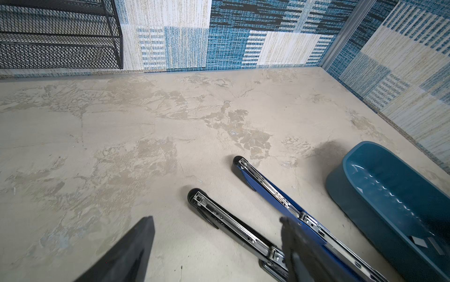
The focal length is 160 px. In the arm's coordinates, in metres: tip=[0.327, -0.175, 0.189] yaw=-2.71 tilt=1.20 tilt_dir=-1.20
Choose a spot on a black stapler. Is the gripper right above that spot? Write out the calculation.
Black stapler: pixel (226, 219)
Where the gripper would land: (194, 262)
Error right in the picture ≈ 0.042 m
Error up in the picture ≈ 0.045 m
Picture right, in the arm's axes = (cos(yaw), sin(yaw)) = (cos(-2.71), sin(-2.71)) = (-0.908, -0.418)
Picture up, in the arm's axes = (-sin(yaw), cos(yaw)) = (0.418, -0.908)
Move = error right × picture right + error up × picture up = 0.042 × (-0.908, -0.418) + 0.045 × (0.418, -0.908) = (-0.019, -0.058) m
Target = tip + move = (0.327, -0.175) + (-0.019, -0.058) = (0.308, -0.233) m
Length of the move = √((-0.019)² + (-0.058)²) = 0.061 m
Lined up (within 0.02 m)? 0.061 ≥ 0.02, so no
